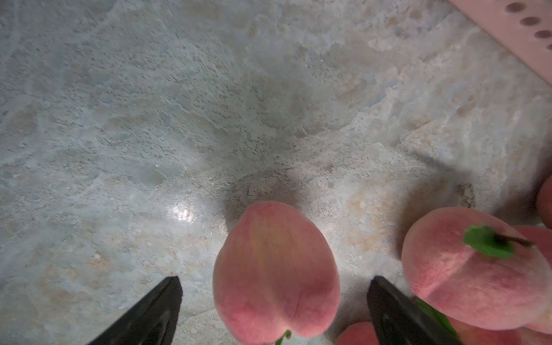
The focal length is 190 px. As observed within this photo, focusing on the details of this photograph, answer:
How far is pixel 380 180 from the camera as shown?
0.157 meters

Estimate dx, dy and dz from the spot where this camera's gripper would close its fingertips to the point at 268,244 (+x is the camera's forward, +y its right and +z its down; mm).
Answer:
(4, -2, -17)

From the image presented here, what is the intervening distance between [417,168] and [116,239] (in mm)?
242

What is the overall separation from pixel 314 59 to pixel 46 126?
17.5 cm

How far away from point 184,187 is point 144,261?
68 millimetres

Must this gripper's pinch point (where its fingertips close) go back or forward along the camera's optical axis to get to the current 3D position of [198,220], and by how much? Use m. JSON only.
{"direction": "forward", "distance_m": 0.052}

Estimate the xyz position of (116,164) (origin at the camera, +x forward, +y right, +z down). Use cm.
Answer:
(13.0, -10.5, -0.7)

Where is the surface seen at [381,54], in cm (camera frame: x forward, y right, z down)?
(13.3, 7.5, -7.8)

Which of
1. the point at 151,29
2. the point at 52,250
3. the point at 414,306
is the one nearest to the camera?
the point at 414,306

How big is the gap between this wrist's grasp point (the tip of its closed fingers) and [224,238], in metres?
0.070

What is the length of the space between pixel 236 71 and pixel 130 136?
8.0 centimetres

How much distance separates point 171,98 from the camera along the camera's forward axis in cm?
12.4

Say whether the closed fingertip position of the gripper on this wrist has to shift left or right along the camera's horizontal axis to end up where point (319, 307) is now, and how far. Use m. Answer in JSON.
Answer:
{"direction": "right", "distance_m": 0.021}

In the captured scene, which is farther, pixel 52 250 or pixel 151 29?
pixel 52 250

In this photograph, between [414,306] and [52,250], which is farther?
[52,250]

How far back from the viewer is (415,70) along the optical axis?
139mm

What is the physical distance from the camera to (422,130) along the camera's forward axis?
0.151m

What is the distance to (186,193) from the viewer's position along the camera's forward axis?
0.462 feet

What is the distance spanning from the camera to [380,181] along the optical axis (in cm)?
15.8

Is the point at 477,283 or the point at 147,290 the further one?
the point at 147,290

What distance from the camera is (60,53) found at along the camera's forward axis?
111mm

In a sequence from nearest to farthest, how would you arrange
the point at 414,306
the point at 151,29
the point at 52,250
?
the point at 414,306 < the point at 151,29 < the point at 52,250

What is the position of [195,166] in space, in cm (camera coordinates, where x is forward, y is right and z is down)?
(13.7, -5.4, -0.6)

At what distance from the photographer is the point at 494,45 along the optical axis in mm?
142

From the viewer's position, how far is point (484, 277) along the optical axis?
0.115 m

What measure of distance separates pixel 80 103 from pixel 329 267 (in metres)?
0.172

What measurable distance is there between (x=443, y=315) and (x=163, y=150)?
0.262 meters
